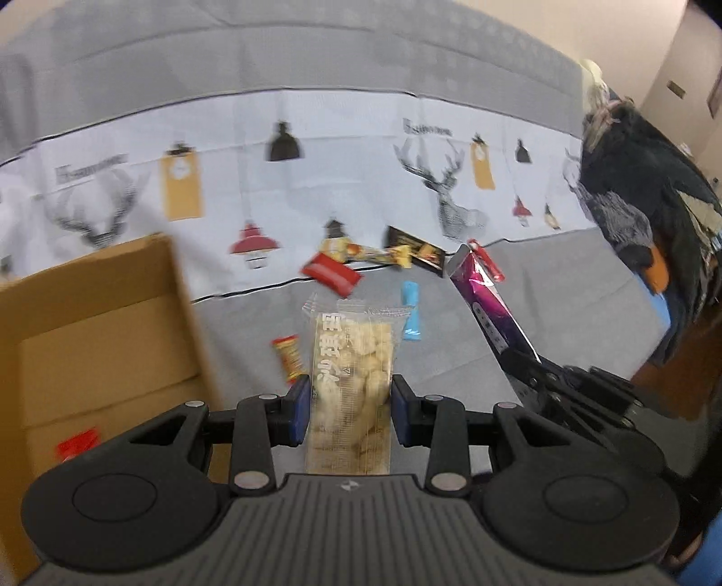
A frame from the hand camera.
Prompt: Tell me the distance from the viewpoint to the surface at 599,486. Report lengths in millimeters. A rough figure will do.
Response: 46 mm

Prompt: Estimate the camera's range to the surface at 485,118. Report lengths in millimeters. A rough figure will do.
Response: 631 mm

Prompt: Say the depth of the surface at 153,491. Report lengths in millimeters. A rough figure will do.
Response: 49 mm

Prompt: What is the direct line distance between the surface at 153,491 and the surface at 485,118, in millimeters? A rough figure will do.
Response: 803 mm

Prompt: For this image, is the surface at 116,117 less than 210 mm away from the camera? Answer yes or no.
Response: no

